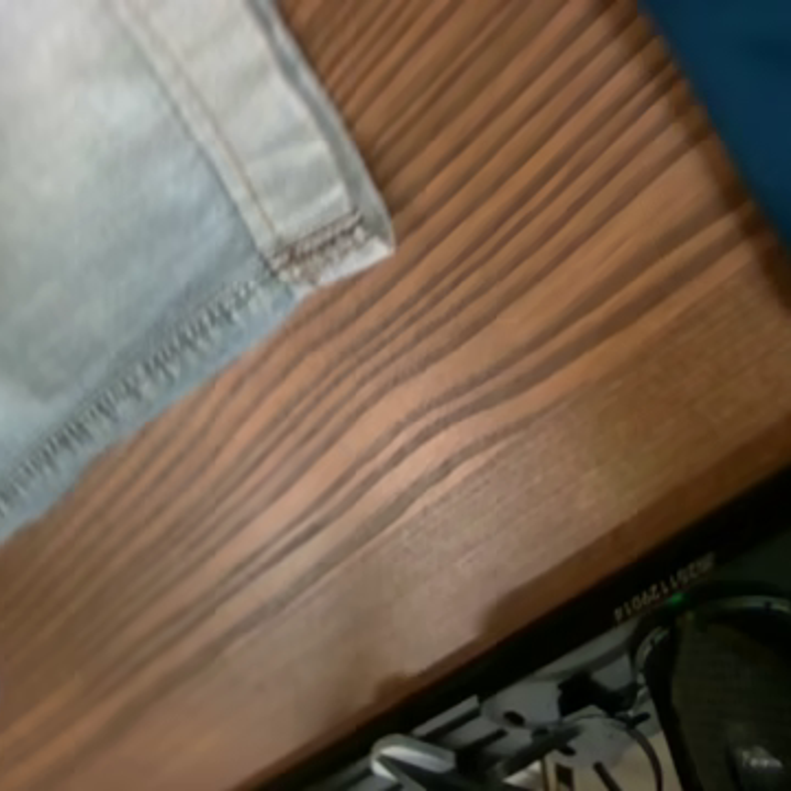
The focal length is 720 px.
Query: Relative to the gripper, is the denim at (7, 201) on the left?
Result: Yes
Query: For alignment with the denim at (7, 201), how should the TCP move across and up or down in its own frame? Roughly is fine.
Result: Shift 11 cm to the left and 3 cm up.
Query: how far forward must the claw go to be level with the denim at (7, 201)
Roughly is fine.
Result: Estimated 16 cm.
